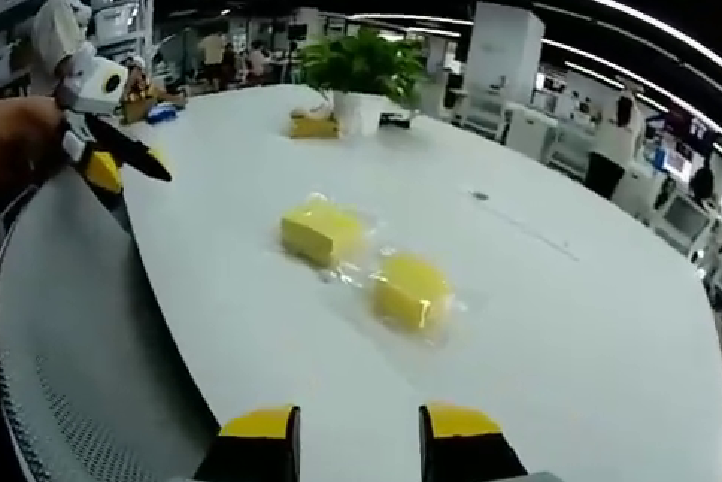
1. Estimate the small yellow box located at (410, 293)'s real width, not how big it looks in the image. Reply in plain English.
I'd put it at 3.0 inches.
2. Can you tell how far the small yellow box located at (410, 293) is from the camera? Reply in plain English.
Its depth is about 12.2 inches.
3. How far away from the viewer does the potted plant located at (367, 69) sit? Reply in plain English.
It's roughly 27.3 inches from the lens.
